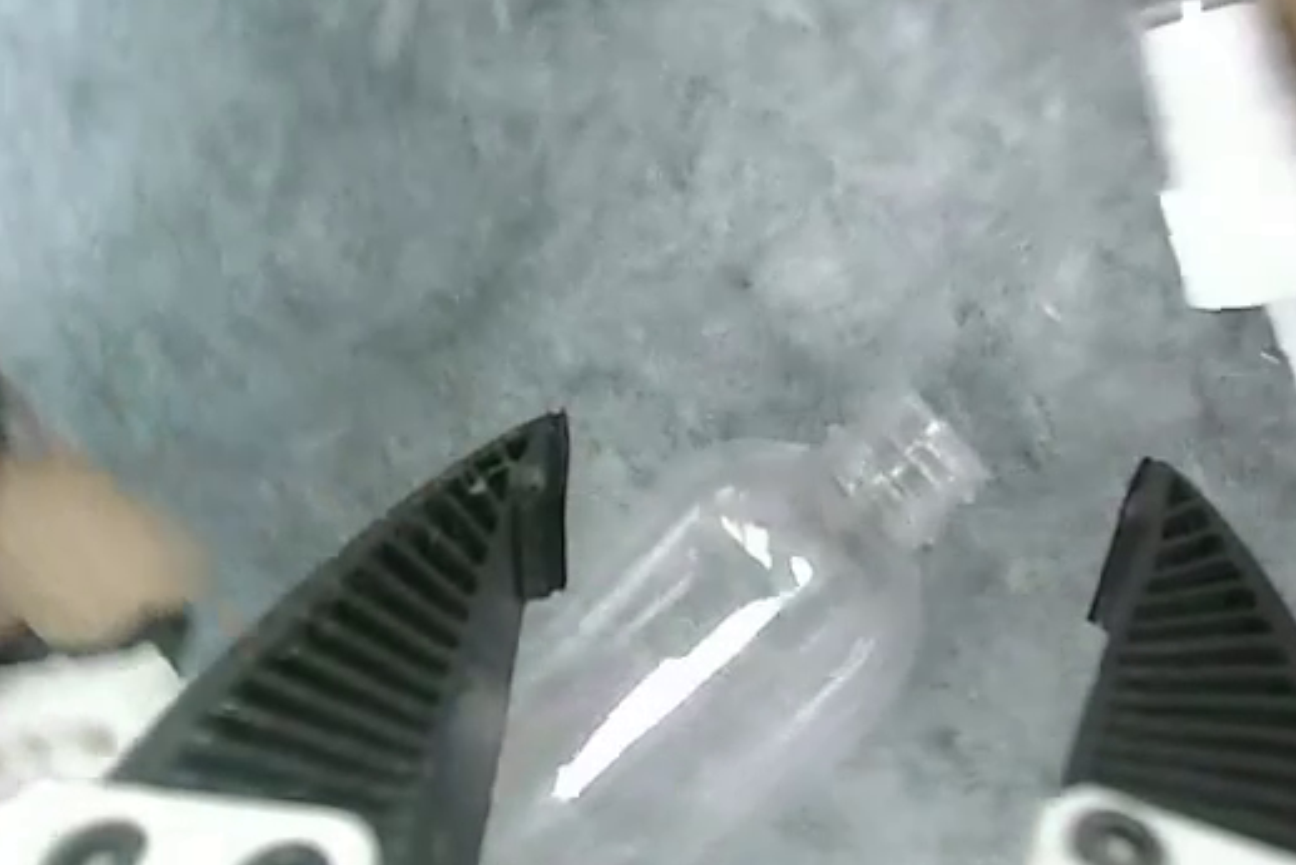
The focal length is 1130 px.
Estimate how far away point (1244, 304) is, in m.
0.156
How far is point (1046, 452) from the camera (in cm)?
17.4
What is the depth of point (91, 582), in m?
0.187
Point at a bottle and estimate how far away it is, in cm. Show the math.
Pixel: (735, 645)
Opposite edges: (617, 549), (831, 764)
Size in the image = sqrt((831 - 617)^2 + (764 - 549)^2) = 303 px
Real size ≈ 4.8 cm
Depth = focal length * real size / size in the image = 1130 * 4.8 / 303 = 17.9 cm
